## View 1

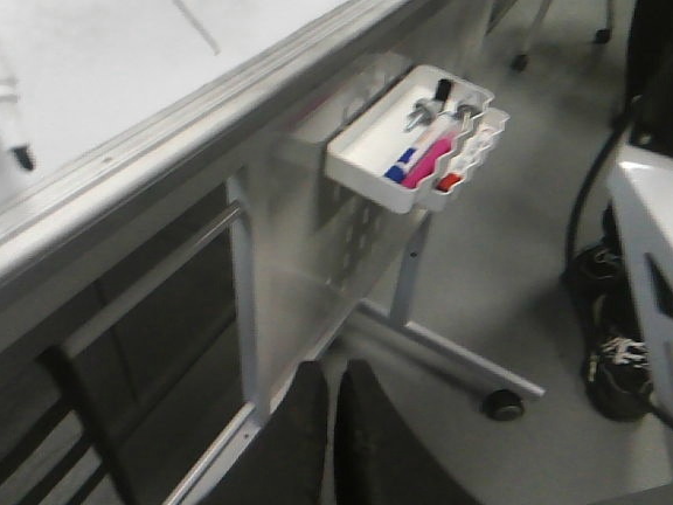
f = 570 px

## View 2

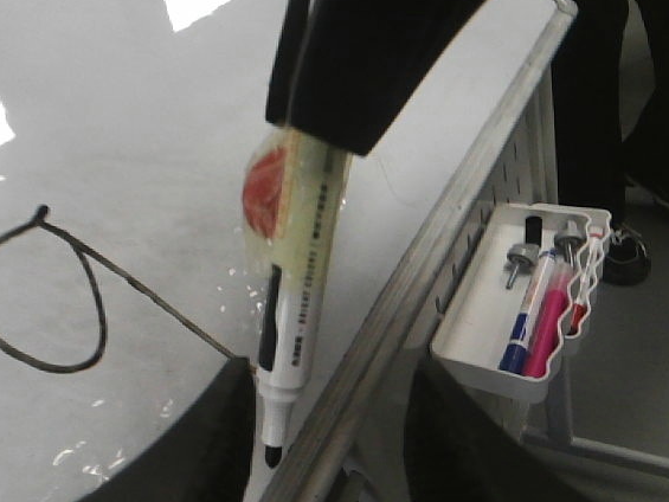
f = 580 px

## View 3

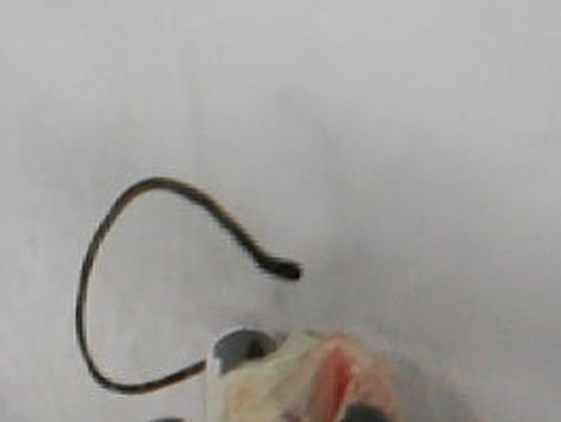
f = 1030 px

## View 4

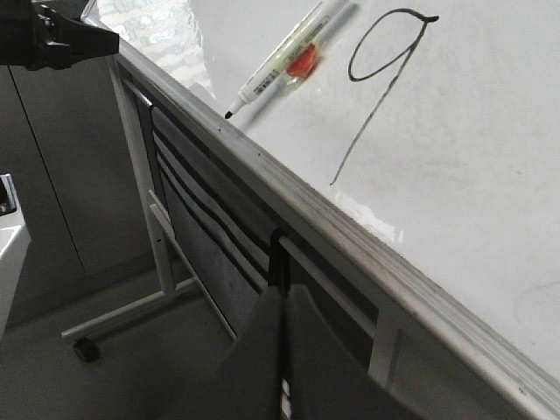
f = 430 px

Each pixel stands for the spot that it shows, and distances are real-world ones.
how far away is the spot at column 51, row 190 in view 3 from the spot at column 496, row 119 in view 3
4.1 inches

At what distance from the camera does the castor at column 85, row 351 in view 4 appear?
47.7 inches

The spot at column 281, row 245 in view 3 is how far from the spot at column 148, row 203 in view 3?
1.3 inches

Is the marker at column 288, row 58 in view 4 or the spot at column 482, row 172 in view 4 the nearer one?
The spot at column 482, row 172 in view 4

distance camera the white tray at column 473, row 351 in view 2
18.1 inches

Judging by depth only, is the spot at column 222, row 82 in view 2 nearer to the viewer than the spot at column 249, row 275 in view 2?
No

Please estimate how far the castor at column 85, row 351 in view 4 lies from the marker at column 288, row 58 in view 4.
46.1 inches

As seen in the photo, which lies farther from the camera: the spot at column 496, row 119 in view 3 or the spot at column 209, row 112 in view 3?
The spot at column 209, row 112 in view 3

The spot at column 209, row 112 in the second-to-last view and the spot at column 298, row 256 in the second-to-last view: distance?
1.3 inches

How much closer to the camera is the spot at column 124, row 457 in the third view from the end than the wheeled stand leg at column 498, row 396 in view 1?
37.0 inches

